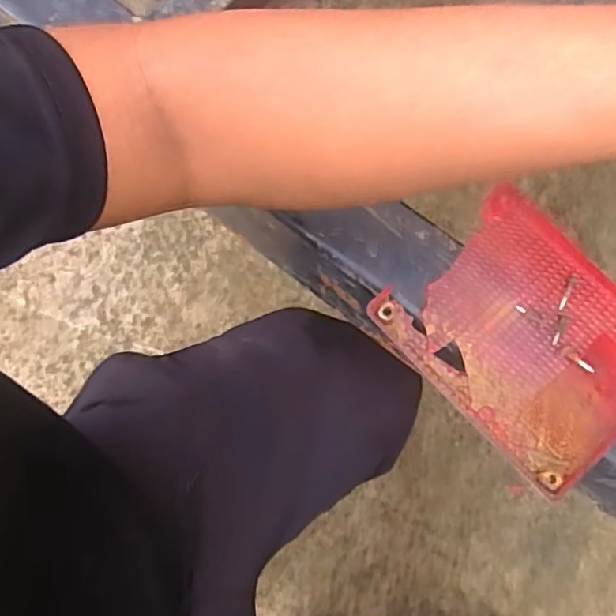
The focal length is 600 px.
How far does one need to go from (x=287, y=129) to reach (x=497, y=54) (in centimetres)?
8.5

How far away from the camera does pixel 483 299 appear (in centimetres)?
37.2

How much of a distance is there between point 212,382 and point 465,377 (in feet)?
0.83

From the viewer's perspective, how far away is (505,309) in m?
0.37

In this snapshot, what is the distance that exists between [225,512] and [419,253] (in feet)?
0.86

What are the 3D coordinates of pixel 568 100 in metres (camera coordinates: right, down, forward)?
(0.096, -0.076, 0.222)

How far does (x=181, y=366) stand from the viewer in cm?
55.8

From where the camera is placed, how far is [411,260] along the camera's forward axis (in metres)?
0.38

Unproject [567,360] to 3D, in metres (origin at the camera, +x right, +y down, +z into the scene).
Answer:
(0.155, 0.031, 0.360)

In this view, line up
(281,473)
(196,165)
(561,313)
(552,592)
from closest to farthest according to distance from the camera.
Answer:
(196,165), (561,313), (281,473), (552,592)

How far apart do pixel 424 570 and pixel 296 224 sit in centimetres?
61.2

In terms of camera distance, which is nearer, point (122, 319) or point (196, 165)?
point (196, 165)

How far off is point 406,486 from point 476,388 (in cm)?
52.7

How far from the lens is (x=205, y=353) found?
0.57 meters

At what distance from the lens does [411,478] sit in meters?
0.84

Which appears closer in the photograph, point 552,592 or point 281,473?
point 281,473

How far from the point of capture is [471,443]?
84.5cm

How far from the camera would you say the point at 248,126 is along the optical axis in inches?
9.83

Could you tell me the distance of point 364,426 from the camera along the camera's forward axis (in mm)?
539

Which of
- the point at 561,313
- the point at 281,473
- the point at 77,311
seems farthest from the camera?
the point at 77,311

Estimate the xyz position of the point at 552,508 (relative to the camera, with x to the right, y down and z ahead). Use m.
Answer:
(0.331, 0.271, 0.812)

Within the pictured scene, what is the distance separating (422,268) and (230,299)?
0.57m

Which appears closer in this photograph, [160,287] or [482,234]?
[482,234]
